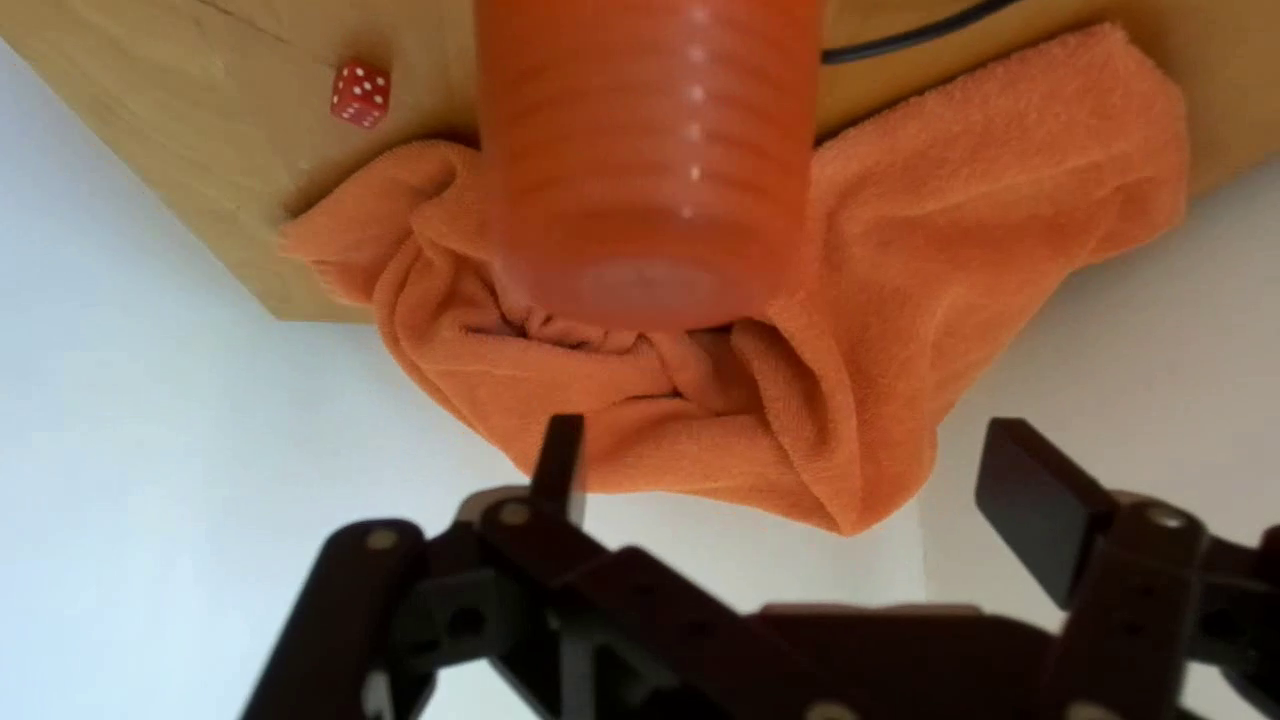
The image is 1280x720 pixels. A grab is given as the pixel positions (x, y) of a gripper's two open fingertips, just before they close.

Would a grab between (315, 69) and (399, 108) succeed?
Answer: Yes

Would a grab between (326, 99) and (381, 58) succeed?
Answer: Yes

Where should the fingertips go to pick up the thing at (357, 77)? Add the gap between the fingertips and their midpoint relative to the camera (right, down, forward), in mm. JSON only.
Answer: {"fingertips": [[307, 60], [413, 108]], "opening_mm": 39, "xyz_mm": [-101, -99, 262]}

